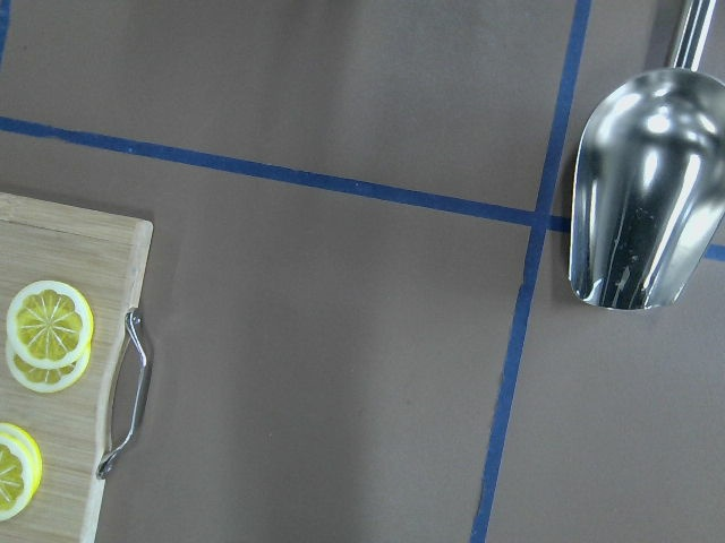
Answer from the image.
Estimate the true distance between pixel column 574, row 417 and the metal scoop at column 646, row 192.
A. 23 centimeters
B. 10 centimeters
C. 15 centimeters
C. 15 centimeters
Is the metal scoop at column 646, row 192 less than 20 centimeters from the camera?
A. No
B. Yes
A. No
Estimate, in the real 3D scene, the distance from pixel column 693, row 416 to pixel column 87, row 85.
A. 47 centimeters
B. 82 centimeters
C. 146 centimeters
A. 47 centimeters
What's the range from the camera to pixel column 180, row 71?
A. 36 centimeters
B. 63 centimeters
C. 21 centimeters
A. 36 centimeters
